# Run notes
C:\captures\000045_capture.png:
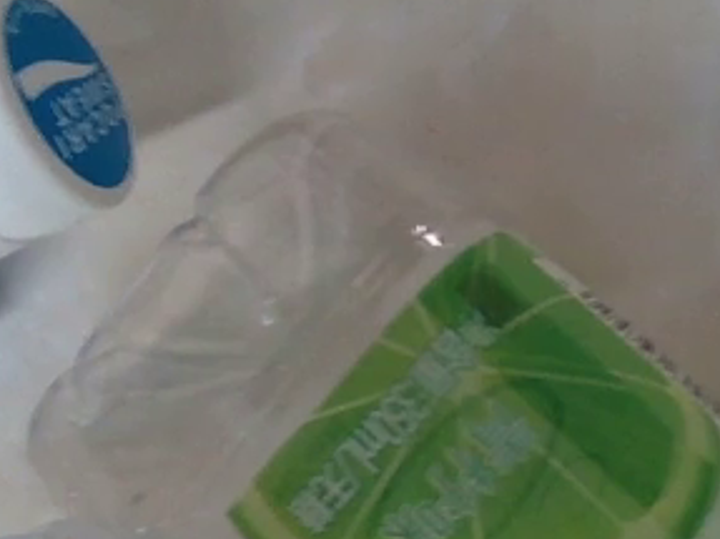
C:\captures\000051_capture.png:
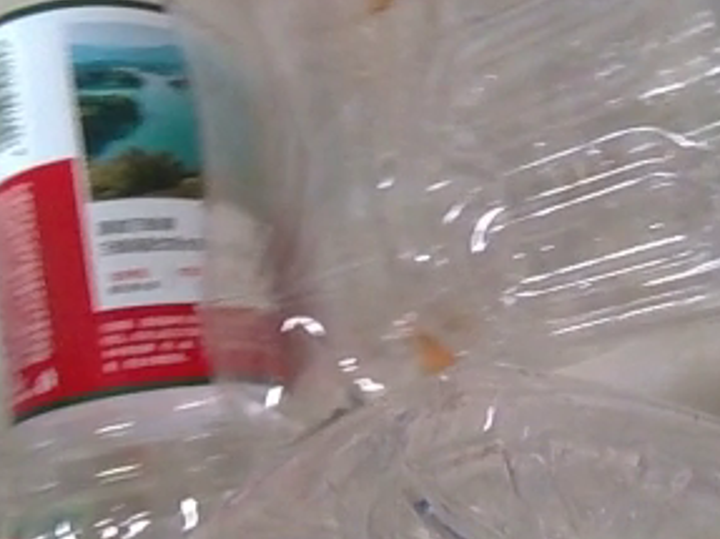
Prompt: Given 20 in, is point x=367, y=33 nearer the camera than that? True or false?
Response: True

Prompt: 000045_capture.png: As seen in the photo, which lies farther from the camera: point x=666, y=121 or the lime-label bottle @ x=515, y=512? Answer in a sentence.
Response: Of the two, point x=666, y=121 and the lime-label bottle @ x=515, y=512, the farther is point x=666, y=121.

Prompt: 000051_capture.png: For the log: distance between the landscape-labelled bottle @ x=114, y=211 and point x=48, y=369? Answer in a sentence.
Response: From the landscape-labelled bottle @ x=114, y=211 to point x=48, y=369 it is 1.4 in.

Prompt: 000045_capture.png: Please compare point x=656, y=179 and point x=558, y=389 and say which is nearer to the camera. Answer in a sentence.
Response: Of point x=656, y=179 and point x=558, y=389, the lower depth value goes to point x=558, y=389.

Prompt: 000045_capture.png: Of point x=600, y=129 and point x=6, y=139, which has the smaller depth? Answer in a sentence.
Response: In the depth comparison of point x=600, y=129 and point x=6, y=139, the closer one is point x=6, y=139.

